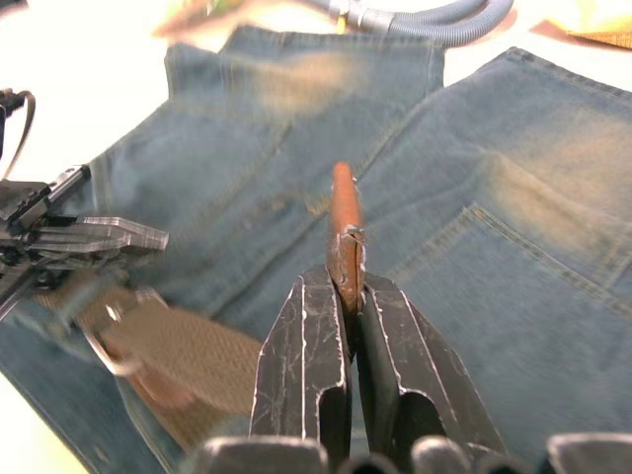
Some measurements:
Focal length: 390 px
What depth would a depth sensor at the camera report for the point at (x=130, y=137)? Round it.
37 centimetres

From this vantage point, how far off is the point at (x=591, y=26)? Round it.
38 centimetres

the point at (x=536, y=201) or the point at (x=182, y=418) nearer to camera
the point at (x=182, y=418)

Checking: how far is the point at (x=349, y=380) from my camera right now? Round it.
6 centimetres

The point at (x=58, y=210) is how far from the camera? Round it.
24 centimetres

What's the distance from my viewpoint to the point at (x=447, y=307)? Round it.
23 centimetres

